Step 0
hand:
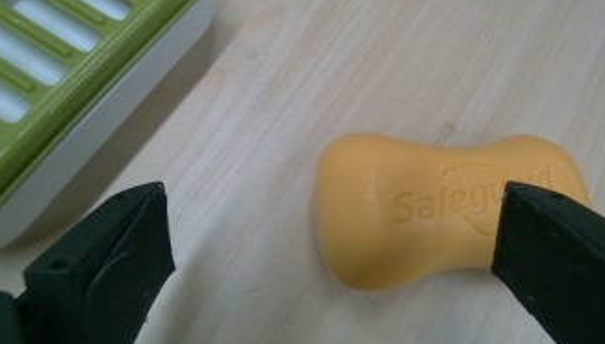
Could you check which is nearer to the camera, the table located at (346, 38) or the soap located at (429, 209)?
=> soap
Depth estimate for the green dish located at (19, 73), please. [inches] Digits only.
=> 5.2
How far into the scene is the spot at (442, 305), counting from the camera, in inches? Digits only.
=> 5.3
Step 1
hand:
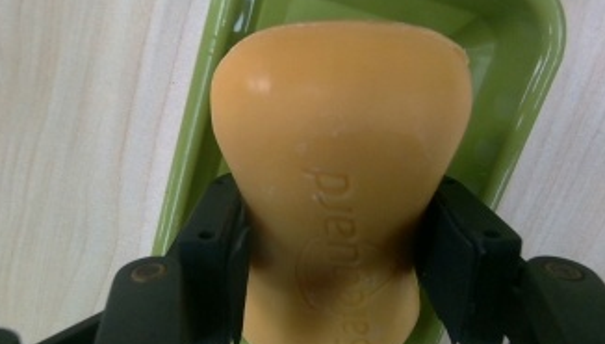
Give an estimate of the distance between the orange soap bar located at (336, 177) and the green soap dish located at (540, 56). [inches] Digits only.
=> 2.8
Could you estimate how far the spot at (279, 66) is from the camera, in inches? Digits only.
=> 2.8
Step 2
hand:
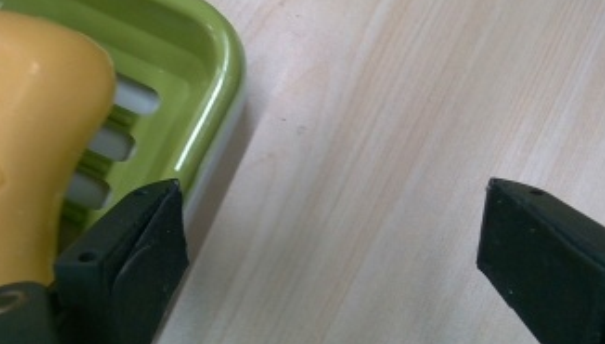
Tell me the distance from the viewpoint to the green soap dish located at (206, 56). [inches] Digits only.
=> 4.9
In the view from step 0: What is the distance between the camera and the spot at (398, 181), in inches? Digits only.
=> 4.7
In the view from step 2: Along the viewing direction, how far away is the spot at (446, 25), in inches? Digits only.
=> 6.4
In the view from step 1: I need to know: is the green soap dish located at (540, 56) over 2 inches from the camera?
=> Yes.
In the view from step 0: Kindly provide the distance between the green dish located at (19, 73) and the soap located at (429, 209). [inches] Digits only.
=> 5.6
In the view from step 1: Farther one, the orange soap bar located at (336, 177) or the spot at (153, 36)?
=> spot at (153, 36)
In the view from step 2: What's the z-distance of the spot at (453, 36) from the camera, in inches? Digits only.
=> 6.4
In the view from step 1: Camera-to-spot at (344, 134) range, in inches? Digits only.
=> 2.8
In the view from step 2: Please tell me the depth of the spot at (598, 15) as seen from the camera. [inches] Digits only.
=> 6.9
